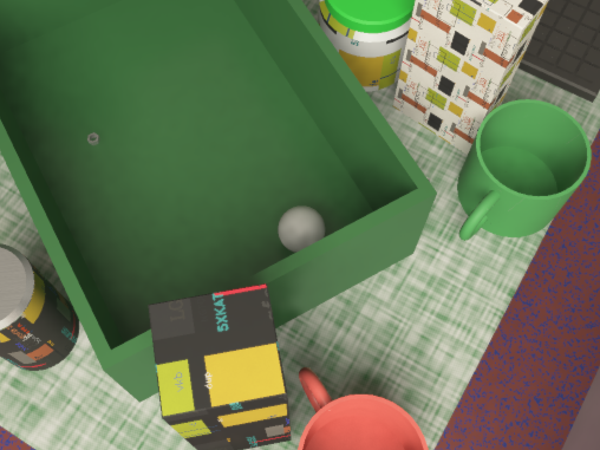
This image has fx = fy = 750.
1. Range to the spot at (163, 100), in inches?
27.6
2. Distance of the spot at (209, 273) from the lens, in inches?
24.9
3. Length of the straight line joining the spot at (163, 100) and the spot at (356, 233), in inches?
10.8
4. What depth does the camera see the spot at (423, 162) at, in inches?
26.7
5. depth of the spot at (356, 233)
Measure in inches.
20.5
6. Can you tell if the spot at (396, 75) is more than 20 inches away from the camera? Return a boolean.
True
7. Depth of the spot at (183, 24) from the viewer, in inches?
29.0
